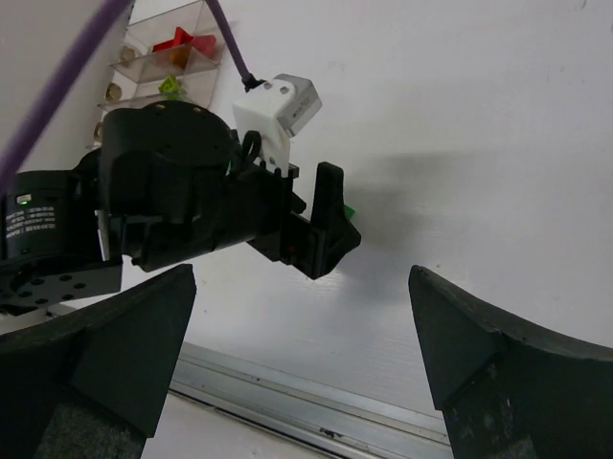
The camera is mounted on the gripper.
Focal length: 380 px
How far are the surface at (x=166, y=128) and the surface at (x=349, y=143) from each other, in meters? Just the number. 0.273
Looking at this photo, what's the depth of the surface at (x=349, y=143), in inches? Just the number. 17.6
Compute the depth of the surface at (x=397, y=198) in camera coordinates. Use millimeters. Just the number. 399
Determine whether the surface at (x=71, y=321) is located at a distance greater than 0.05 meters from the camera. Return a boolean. true
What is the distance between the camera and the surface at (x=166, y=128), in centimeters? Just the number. 20.6
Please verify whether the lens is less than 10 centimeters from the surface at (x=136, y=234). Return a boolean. false
